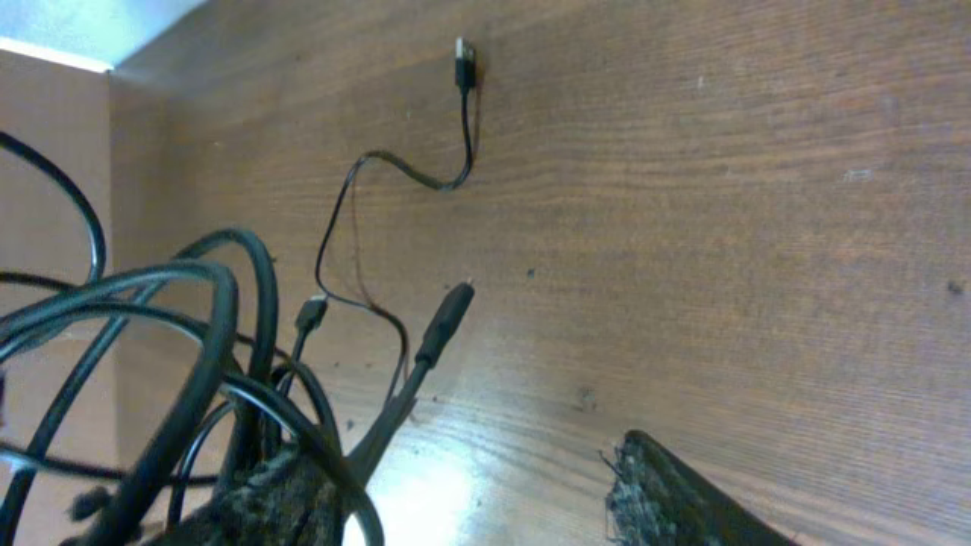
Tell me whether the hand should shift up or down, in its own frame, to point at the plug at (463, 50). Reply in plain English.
The gripper should go up.
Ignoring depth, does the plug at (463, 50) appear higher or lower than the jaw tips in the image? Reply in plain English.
The plug at (463, 50) is higher in the image.
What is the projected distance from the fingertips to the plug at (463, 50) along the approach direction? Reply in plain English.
I'd say 270 millimeters.
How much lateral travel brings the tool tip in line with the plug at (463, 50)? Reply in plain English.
It comes to 13 millimeters to the left.
